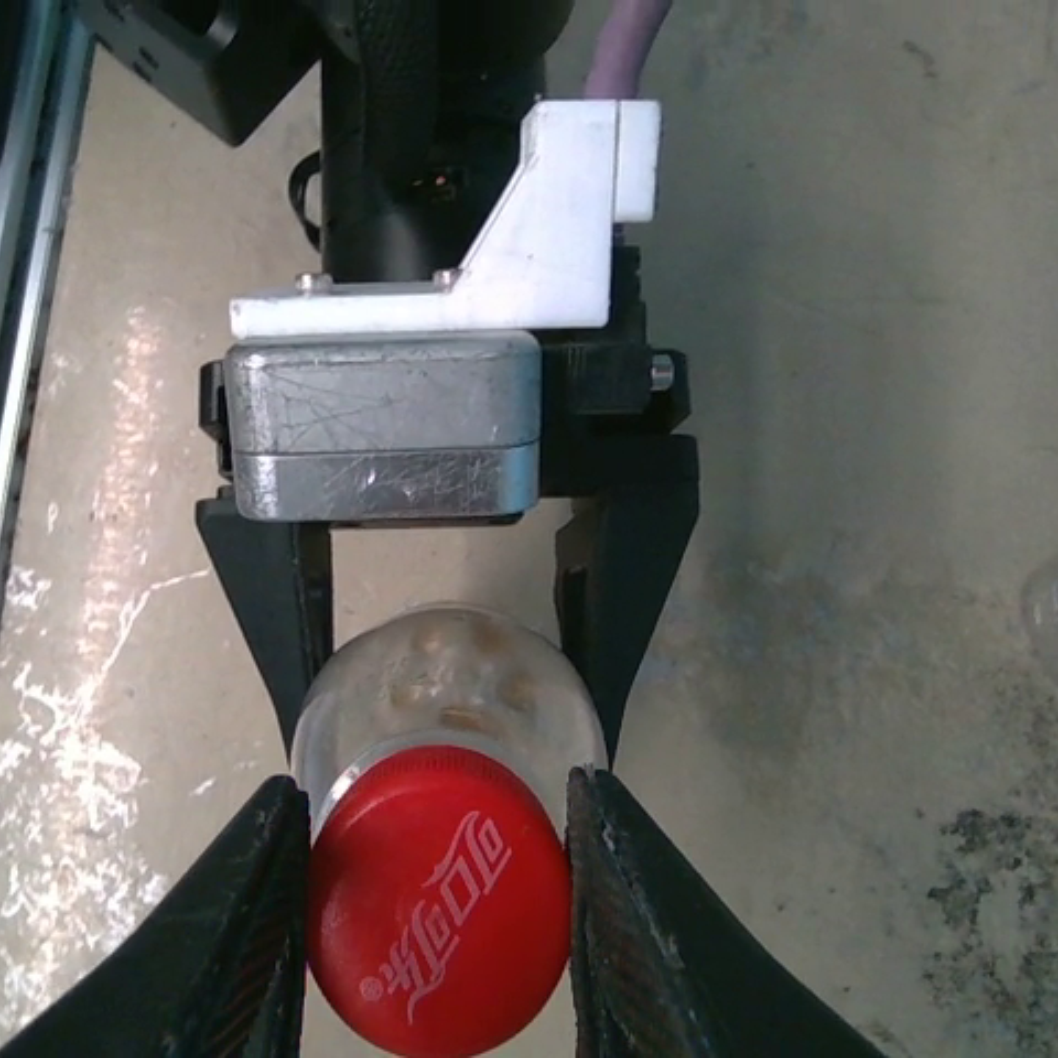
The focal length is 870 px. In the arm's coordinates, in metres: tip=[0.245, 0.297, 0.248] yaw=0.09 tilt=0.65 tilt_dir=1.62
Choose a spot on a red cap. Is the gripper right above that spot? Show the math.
Red cap: pixel (439, 900)
Going straight down, the gripper lands at: (441, 818)
Offset right in the picture ≈ 0.000 m
Offset up in the picture ≈ -0.007 m
Picture right, in the arm's axes = (cos(yaw), sin(yaw)) = (cos(0.09), sin(0.09)) = (0.996, 0.090)
Picture up, in the arm's axes = (-sin(yaw), cos(yaw)) = (-0.090, 0.996)
Move = offset right × picture right + offset up × picture up = 0.000 × (0.996, 0.090) + (-0.007) × (-0.090, 0.996) = (0.001, -0.007) m
Target = tip + move = (0.245, 0.297) + (0.001, -0.007) = (0.246, 0.290) m
Length of the move = √(0.001² + (-0.007)²) = 0.007 m
Lined up (within 0.02 m)? 0.007 < 0.02, so yes
